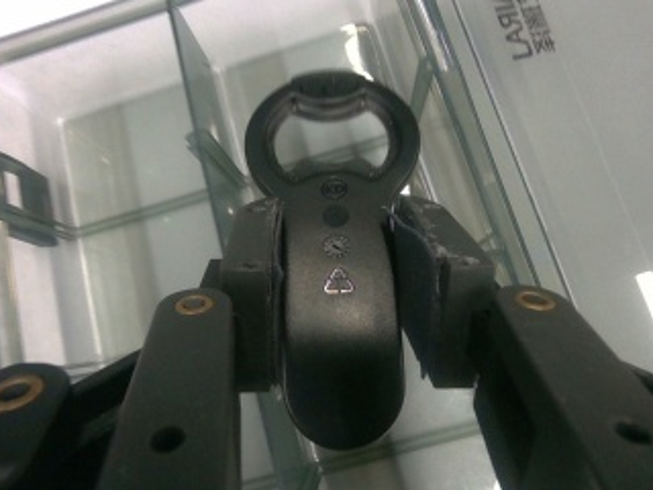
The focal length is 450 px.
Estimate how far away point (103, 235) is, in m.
0.16
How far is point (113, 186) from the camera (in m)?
0.17
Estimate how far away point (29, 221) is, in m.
0.15
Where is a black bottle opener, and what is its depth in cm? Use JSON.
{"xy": [339, 378], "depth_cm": 8.2}
